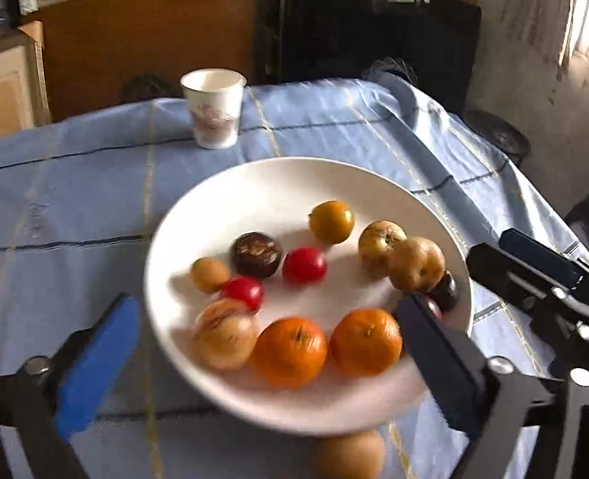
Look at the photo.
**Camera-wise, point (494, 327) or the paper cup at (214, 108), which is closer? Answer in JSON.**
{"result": "point (494, 327)"}

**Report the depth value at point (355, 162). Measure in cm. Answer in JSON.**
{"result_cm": 40.5}

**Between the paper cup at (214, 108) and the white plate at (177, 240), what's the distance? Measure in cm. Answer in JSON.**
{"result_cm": 17.9}

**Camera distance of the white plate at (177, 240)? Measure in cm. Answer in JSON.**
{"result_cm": 25.4}

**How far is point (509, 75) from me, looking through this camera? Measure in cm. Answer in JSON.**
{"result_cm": 117.7}

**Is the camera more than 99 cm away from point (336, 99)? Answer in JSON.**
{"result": false}

